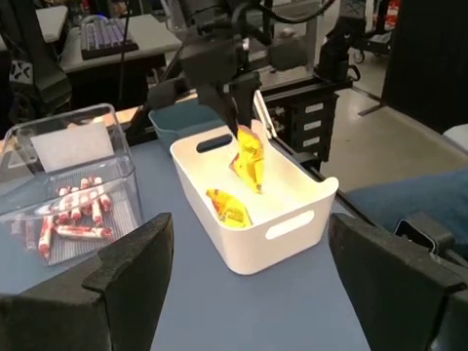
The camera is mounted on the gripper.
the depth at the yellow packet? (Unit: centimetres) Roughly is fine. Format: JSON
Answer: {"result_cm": 36}
